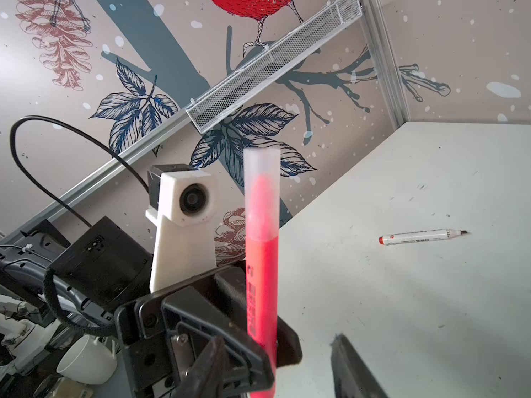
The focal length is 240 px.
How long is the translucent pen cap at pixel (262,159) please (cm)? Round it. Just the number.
4
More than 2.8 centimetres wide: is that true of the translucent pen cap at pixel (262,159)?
no
